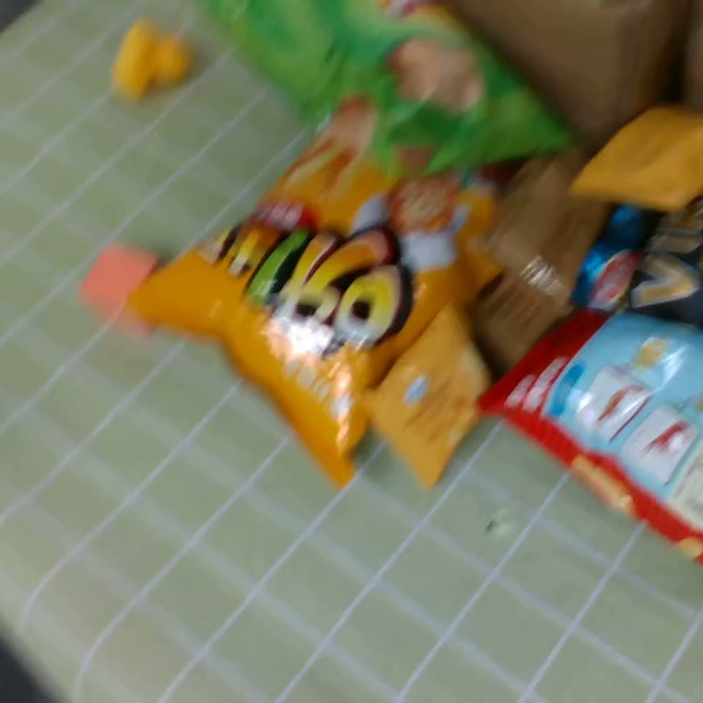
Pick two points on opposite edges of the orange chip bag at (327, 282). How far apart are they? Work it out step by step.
True size ≈ 14.3 cm
Opposite edges: (249, 377), (415, 177)
Apparent size = √((415 - 249)² + (377 - 177)²) = 260 px
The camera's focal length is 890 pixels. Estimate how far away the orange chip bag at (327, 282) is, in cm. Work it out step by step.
Depth = focal length × true size / apparent size = 890 × 14.3 / 260 = 49.0 cm
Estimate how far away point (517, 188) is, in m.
0.495
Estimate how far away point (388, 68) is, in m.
0.441
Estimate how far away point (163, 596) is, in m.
0.472
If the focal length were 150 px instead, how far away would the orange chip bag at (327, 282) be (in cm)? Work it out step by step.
Depth = focal length × true size / apparent size = 150 × 14.3 / 260 = 8.2 cm
